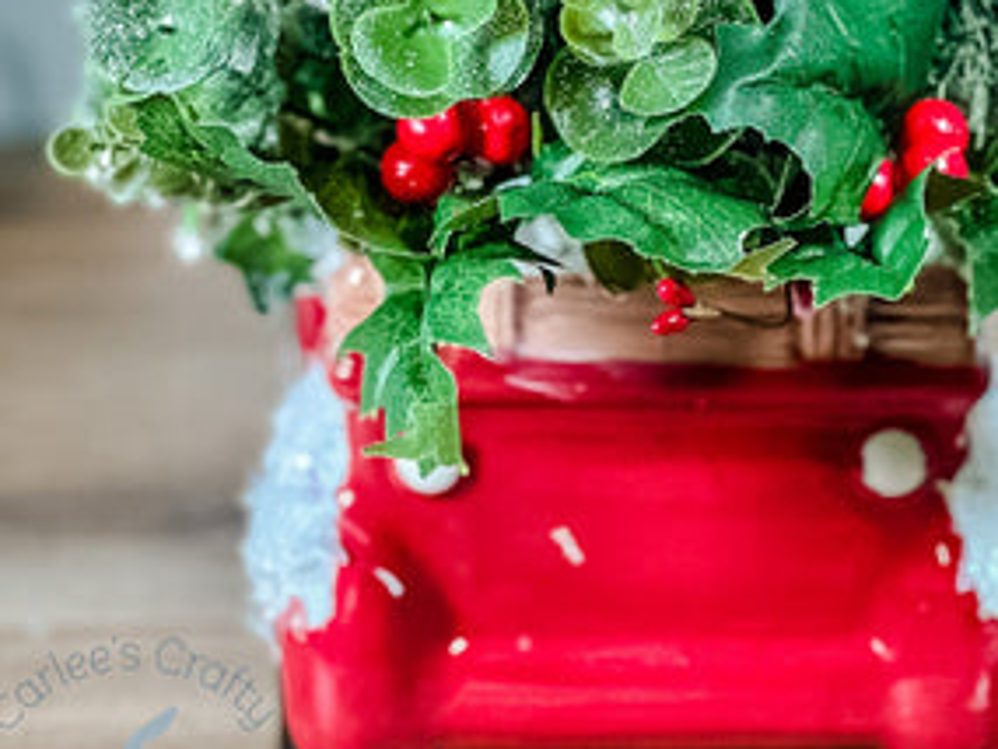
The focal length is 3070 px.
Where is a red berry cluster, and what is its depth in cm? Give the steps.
Pixel: (453, 145)
Edges: (379, 176), (530, 117)
Span in pixels = sqrt((530 - 379)**2 + (176 - 117)**2) = 162 px
Real span ~ 2.3 cm
Depth = focal length * real span / span in pixels = 3070 * 2.3 / 162 = 43.6 cm
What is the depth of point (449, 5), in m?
0.406
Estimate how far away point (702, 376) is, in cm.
46.5
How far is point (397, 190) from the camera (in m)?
0.438
